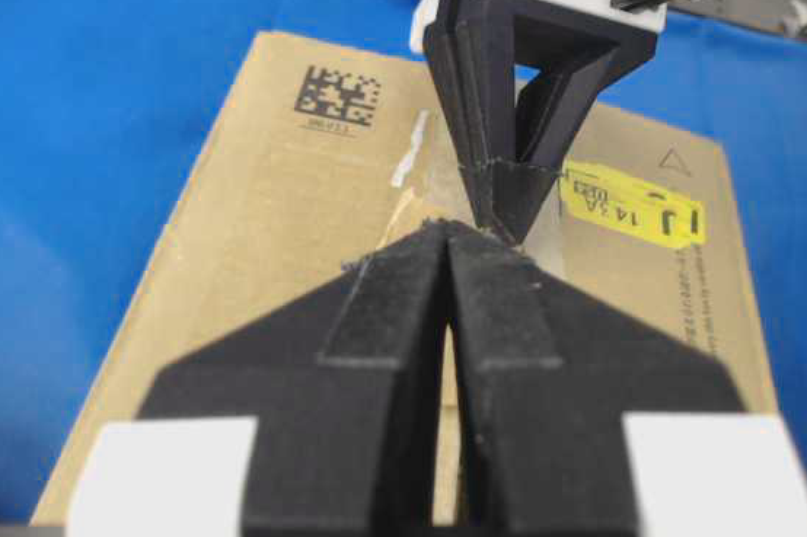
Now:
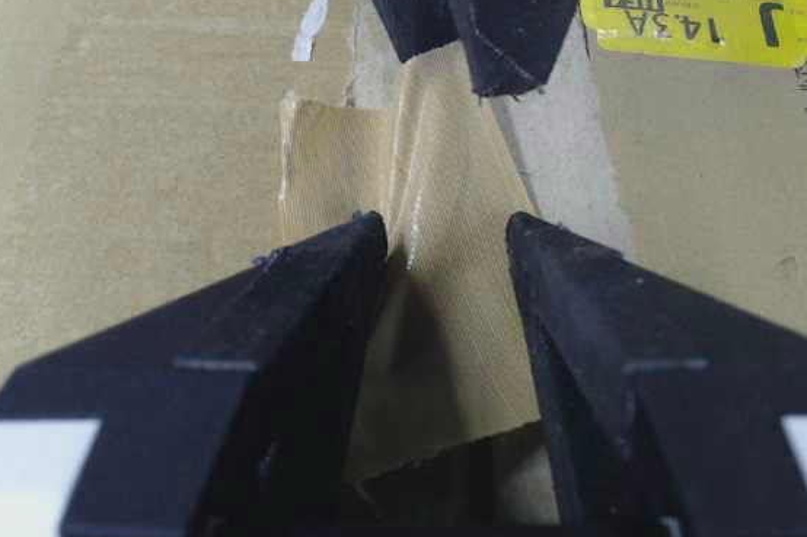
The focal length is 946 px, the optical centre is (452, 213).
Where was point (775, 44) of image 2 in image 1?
[667, 234]
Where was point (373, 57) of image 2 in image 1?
[437, 191]
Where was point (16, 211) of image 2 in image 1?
[232, 235]
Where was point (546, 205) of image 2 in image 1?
hidden
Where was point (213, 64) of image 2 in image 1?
[346, 180]
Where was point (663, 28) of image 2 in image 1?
[605, 211]
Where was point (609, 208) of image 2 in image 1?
hidden
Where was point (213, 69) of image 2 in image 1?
[346, 182]
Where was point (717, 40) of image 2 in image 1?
[635, 224]
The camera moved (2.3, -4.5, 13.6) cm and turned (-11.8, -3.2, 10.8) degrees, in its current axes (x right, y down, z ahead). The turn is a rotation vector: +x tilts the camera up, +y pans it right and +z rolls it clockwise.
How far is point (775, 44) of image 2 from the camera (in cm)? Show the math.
In image 1: (667, 234)
Lens distortion: small
Corrected for the turn = (667, 234) rotated by (11.8, 3.2, -10.8) degrees = (710, -11)
Shift in x = 710 − 775 = -65 px
Pixels from centre = 710 − 452 = 258 px
Depth = (focal length × move right − pixels from centre × move ahead) / shift = (946 × 2.3 − 258 × 13.6) / (-65) = (2175.8 − 3508.8) / (-65) = -1333 / (-65) = 20.5 cm
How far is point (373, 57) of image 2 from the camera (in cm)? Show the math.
In image 1: (437, 191)
Lens distortion: small
Corrected for the turn = (437, 191) rotated by (11.8, 3.2, -10.8) degrees = (467, -8)
Shift in x = 467 − 373 = 94 px
Pixels from centre = 467 − 452 = 15 px
Depth = (focal length × move right − pixels from centre × move ahead) / shift = (946 × 2.3 − 15 × 13.6) / 94 = (2175.8 − 204) / 94 = 1971.8 / 94 = 21.0 cm
